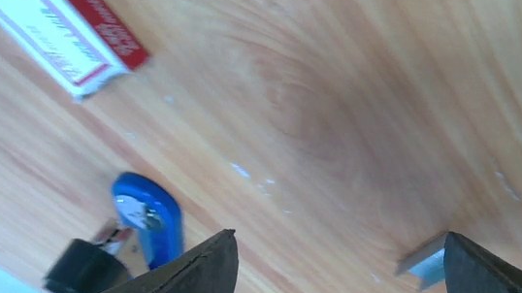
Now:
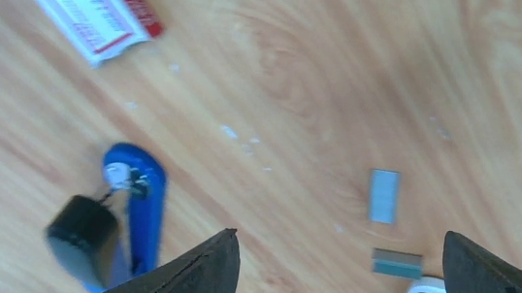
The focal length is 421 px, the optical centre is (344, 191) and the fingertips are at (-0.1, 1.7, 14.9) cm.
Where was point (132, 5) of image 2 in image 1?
[102, 30]
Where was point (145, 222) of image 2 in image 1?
[163, 254]
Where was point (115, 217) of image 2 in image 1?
[121, 260]
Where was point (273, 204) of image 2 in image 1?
[298, 246]
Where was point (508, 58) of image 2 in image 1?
out of view
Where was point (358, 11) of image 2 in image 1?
[390, 32]
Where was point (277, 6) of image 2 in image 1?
[282, 27]
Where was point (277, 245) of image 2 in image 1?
[306, 285]
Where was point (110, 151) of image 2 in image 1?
[118, 181]
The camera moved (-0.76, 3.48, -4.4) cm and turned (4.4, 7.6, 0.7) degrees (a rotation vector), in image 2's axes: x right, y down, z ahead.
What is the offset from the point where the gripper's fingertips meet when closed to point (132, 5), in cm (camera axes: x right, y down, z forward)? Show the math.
Match in image 1: (102, 30)
Lens distortion: small
Corrected for the turn = (102, 30) rotated by (-4.4, -7.6, -0.7) degrees = (27, 57)
Shift in x = 27 - 132 = -105 px
Pixels from centre = 27 - 344 = -317 px
Depth = (focal length · move right - pixels from centre · move ahead) / shift = (421 · (-0.76) - (-317) · (-4.4)) / (-105) = (-319.96 - 1394.8) / (-105) = -1714.76 / (-105) = 16.3 cm
Right of the camera = (x - centre x) · depth / focal length = (132 - 344) · 16.3 / 421 = -8.2 cm
Down from the camera = (y - centre y) · depth / focal length = (5 - 191) · 16.3 / 421 = -7.2 cm
From the fingertips = (right, down, depth) - fingertips = (-8.2, -7.2, 16.3) - (-0.1, 1.7, 14.9) = (-8.1, -8.9, 1.4) cm
Would the fingertips close on that exact spot? no
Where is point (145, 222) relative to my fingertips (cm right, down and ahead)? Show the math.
Match in image 1: (163, 254)
Lens distortion: small
Corrected for the turn = (163, 254) rotated by (-4.4, -7.6, -0.7) degrees = (90, 296)
Shift in y = 296 - 222 = 74 px
Pixels from centre = 296 - 191 = 105 px
Depth = (focal length · move down - pixels from centre · move ahead) / shift = (421 · 3.48 - 105 · (-4.4)) / 74 = (1465.08 - (-462)) / 74 = 1927.08 / 74 = 26.0 cm
Right of the camera = (x - centre x) · depth / focal length = (145 - 344) · 26.0 / 421 = -12.3 cm
Down from the camera = (y - centre y) · depth / focal length = (222 - 191) · 26.0 / 421 = 1.9 cm
From the fingertips = (right, down, depth) - fingertips = (-12.3, 1.9, 26.0) - (-0.1, 1.7, 14.9) = (-12.2, 0.2, 11.1) cm
Would the fingertips close on that exact spot? no
